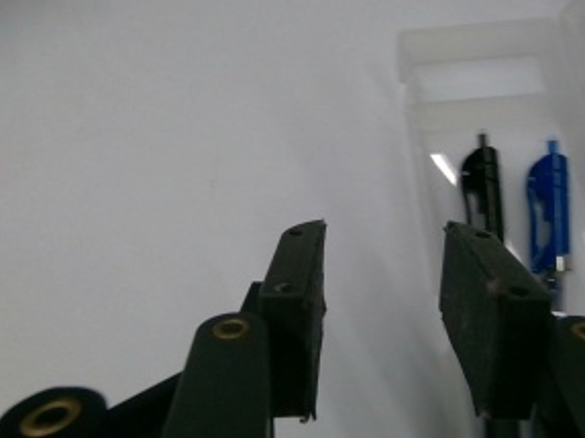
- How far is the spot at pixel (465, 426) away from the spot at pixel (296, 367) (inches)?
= 3.8
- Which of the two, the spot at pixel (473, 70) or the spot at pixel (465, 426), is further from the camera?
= spot at pixel (473, 70)
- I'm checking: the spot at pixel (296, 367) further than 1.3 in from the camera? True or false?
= True
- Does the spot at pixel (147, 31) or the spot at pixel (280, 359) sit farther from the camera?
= spot at pixel (147, 31)
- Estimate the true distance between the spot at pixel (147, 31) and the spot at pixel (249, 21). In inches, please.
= 2.1
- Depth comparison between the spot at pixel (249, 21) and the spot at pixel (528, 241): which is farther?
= spot at pixel (249, 21)
